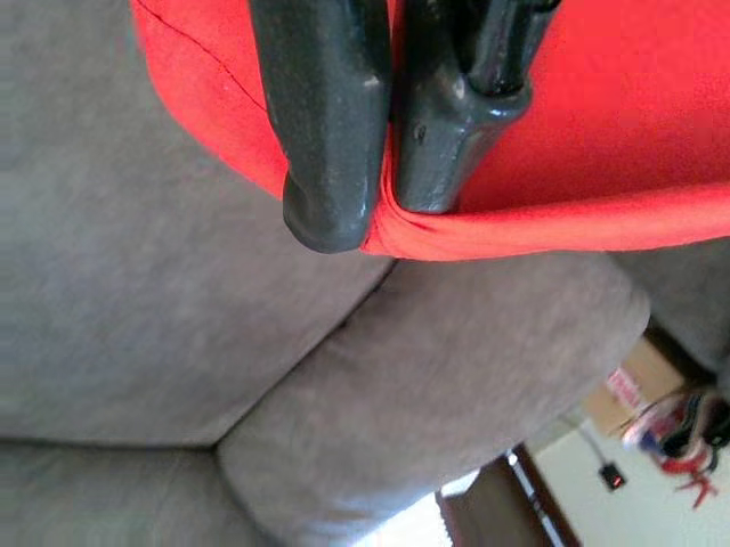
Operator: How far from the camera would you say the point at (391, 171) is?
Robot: About 7.5 cm.
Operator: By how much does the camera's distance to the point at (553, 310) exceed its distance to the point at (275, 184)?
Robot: About 31.6 cm.
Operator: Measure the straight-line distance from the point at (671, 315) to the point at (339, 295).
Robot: About 77.2 cm.
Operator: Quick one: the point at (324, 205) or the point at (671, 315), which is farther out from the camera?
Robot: The point at (671, 315).
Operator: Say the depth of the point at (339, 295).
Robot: About 47.6 cm.
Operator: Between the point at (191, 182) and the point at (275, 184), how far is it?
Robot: About 26.6 cm.
